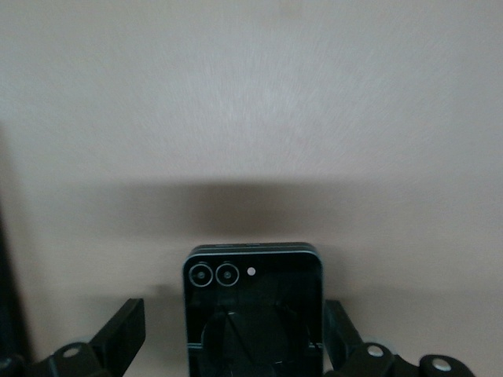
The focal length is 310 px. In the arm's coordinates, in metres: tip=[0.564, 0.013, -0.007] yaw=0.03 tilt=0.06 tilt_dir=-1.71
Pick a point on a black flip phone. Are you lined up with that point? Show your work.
Black flip phone: pixel (253, 310)
Spot straight below the gripper: (234, 307)
Gap right in the picture ≈ 0.011 m
Gap up in the picture ≈ 0.010 m
Picture right, in the arm's axes = (cos(yaw), sin(yaw)) = (cos(0.03), sin(0.03)) = (1.000, 0.030)
Picture up, in the arm's axes = (-sin(yaw), cos(yaw)) = (-0.030, 1.000)
Move = gap right × picture right + gap up × picture up = 0.011 × (1.000, 0.030) + 0.010 × (-0.030, 1.000) = (0.011, 0.010) m
Target = tip + move = (0.564, 0.013) + (0.011, 0.010) = (0.575, 0.023) m
Length of the move = √(0.011² + 0.010²) = 0.015 m
Lined up (within 0.02 m)? 0.015 < 0.02, so yes
